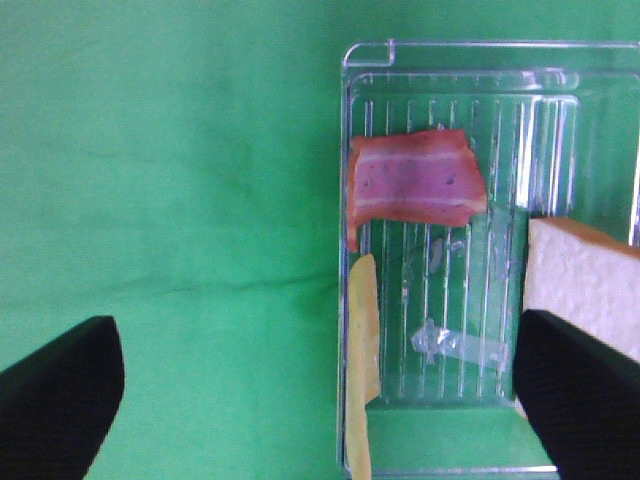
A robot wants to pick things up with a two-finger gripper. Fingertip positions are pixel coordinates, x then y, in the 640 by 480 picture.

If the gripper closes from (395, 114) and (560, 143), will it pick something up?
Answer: No

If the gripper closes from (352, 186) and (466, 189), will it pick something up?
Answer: No

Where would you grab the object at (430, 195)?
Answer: [[326, 163], [493, 193]]

